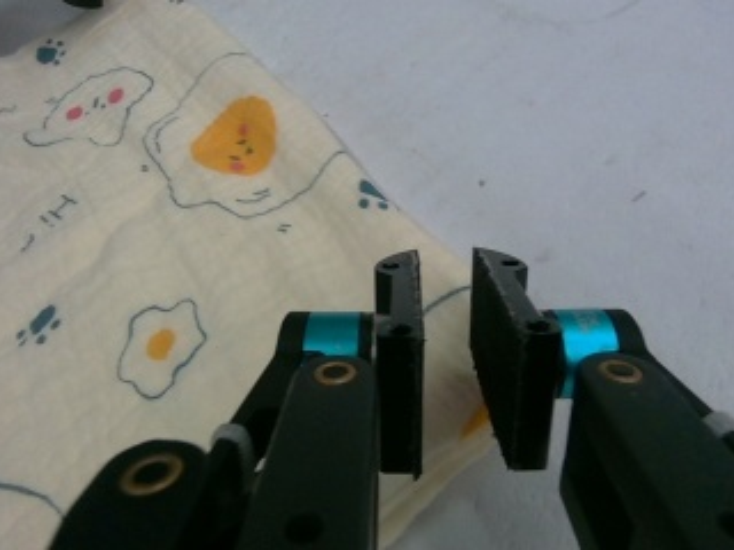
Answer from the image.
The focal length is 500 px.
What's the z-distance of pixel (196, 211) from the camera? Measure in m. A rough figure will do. about 0.18 metres
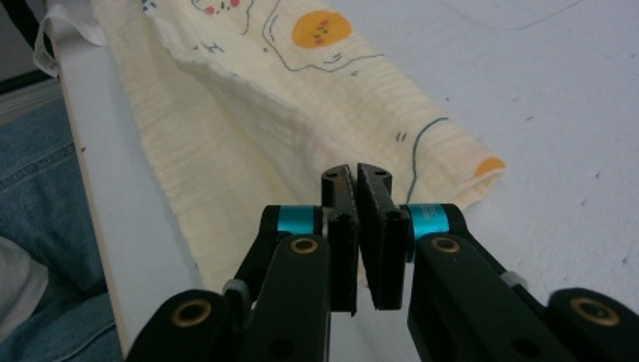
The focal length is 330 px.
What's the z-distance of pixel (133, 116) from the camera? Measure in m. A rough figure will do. about 0.20 metres
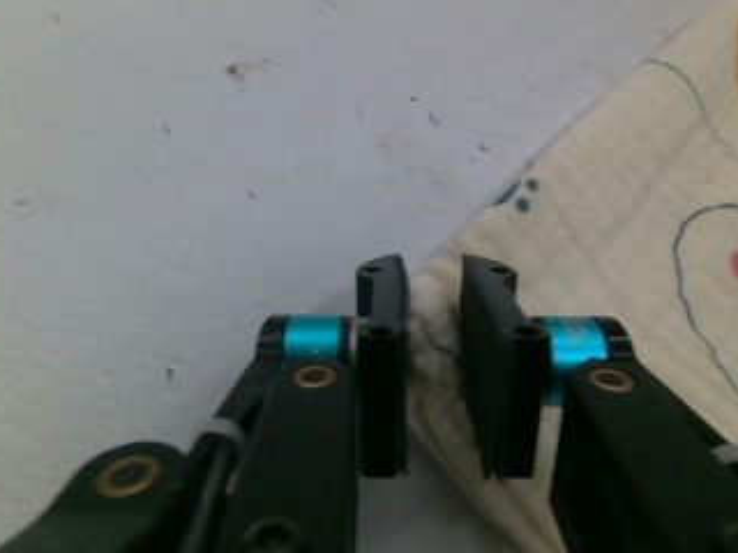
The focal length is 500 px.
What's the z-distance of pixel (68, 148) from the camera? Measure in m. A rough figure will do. about 0.13 metres
